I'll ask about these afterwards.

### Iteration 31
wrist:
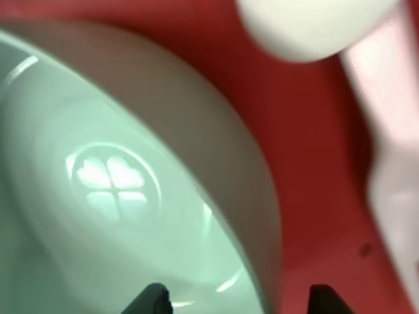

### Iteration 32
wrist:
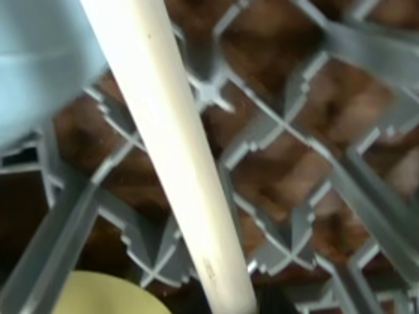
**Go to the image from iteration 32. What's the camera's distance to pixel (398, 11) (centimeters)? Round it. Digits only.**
18

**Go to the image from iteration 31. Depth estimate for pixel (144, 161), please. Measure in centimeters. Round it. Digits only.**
13

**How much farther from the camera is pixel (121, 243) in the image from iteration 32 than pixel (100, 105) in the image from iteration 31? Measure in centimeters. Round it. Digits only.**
8

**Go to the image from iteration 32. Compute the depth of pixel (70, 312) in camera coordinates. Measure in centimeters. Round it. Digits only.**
17

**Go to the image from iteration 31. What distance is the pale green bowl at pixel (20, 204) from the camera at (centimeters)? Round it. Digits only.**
16

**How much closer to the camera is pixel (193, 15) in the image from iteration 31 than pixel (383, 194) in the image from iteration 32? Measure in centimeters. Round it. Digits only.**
5

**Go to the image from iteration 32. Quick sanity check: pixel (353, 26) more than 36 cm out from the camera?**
No.

